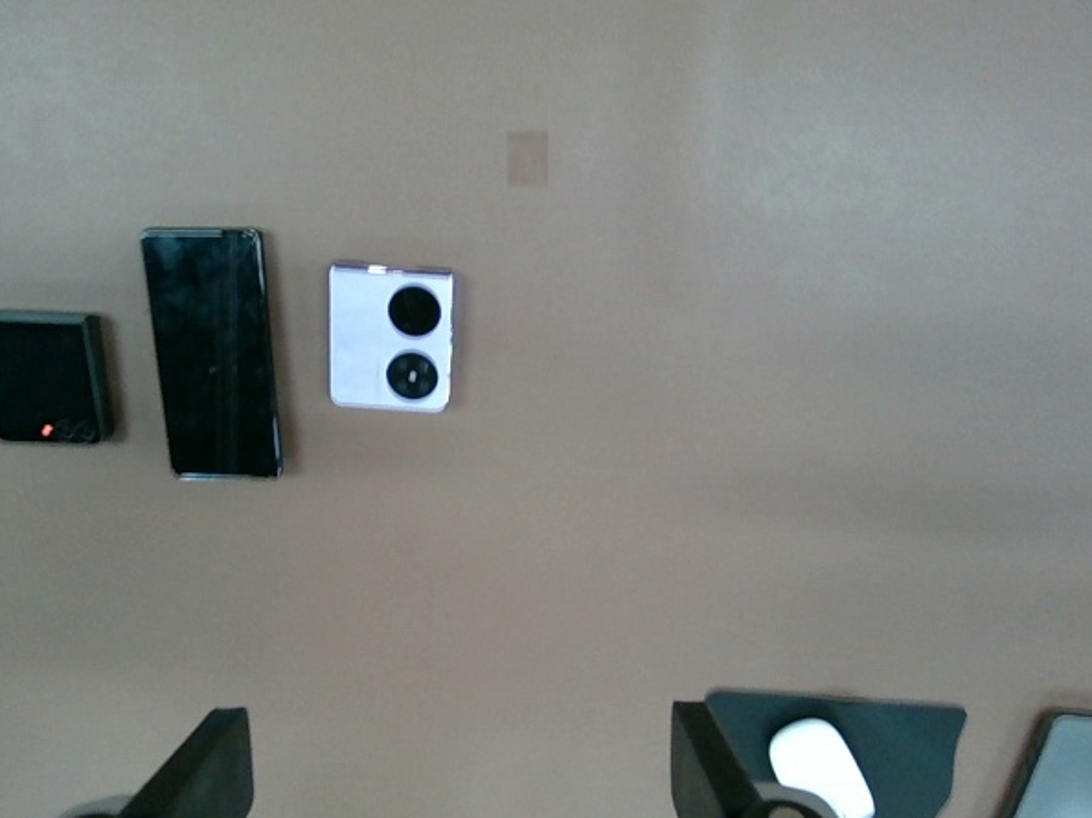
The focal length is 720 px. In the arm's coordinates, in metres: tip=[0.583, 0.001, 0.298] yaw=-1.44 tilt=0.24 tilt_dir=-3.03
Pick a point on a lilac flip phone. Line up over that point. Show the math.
Lilac flip phone: pixel (392, 335)
Going straight down, the gripper lands at: (493, 387)
Gap right in the picture ≈ -0.061 m
Gap up in the picture ≈ 0.037 m
Picture right, in the arm's axes = (cos(yaw), sin(yaw)) = (cos(-1.44), sin(-1.44)) = (0.130, -0.991)
Picture up, in the arm's axes = (-sin(yaw), cos(yaw)) = (0.991, 0.130)
Move = gap right · picture right + gap up · picture up = -0.061 · (0.130, -0.991) + 0.037 · (0.991, 0.130) = (0.029, 0.065) m
Goal = tip + move = (0.583, 0.001) + (0.029, 0.065) = (0.612, 0.066) m
Distance to move = √(0.029² + 0.065²) = 0.071 m
Lined up before the move (within 0.02 m)? 0.071 ≥ 0.02, so no
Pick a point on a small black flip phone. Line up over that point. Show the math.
Small black flip phone: pixel (37, 377)
Going straight down, the gripper lands at: (493, 387)
Gap right in the picture ≈ -0.285 m
Gap up in the picture ≈ 0.016 m
Picture right, in the arm's axes = (cos(yaw), sin(yaw)) = (cos(-1.44), sin(-1.44)) = (0.130, -0.991)
Picture up, in the arm's axes = (-sin(yaw), cos(yaw)) = (0.991, 0.130)
Move = gap right · picture right + gap up · picture up = -0.285 · (0.130, -0.991) + 0.016 · (0.991, 0.130) = (-0.021, 0.285) m
Goal = tip + move = (0.583, 0.001) + (-0.021, 0.285) = (0.562, 0.286) m
Distance to move = √((-0.021)² + 0.285²) = 0.286 m
Lined up before the move (within 0.02 m)? 0.286 ≥ 0.02, so no
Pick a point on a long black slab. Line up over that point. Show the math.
Long black slab: pixel (210, 350)
Going straight down, the gripper lands at: (493, 387)
Gap right in the picture ≈ -0.176 m
Gap up in the picture ≈ 0.030 m
Picture right, in the arm's axes = (cos(yaw), sin(yaw)) = (cos(-1.44), sin(-1.44)) = (0.130, -0.991)
Picture up, in the arm's axes = (-sin(yaw), cos(yaw)) = (0.991, 0.130)
Move = gap right · picture right + gap up · picture up = -0.176 · (0.130, -0.991) + 0.030 · (0.991, 0.130) = (0.007, 0.178) m
Goal = tip + move = (0.583, 0.001) + (0.007, 0.178) = (0.590, 0.179) m
Distance to move = √(0.007² + 0.178²) = 0.178 m
Lined up before the move (within 0.02 m)? 0.178 ≥ 0.02, so no
